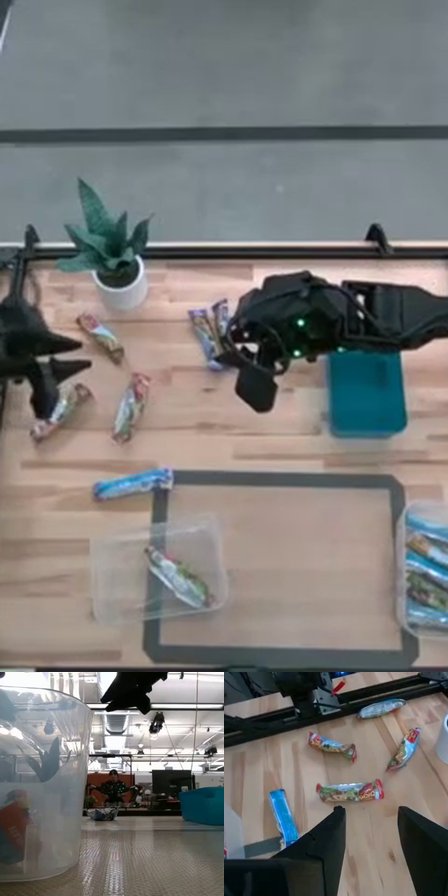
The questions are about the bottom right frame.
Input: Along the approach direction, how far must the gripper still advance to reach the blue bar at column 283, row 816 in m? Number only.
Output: 0.225
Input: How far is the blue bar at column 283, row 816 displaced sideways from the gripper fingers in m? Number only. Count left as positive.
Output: 0.141
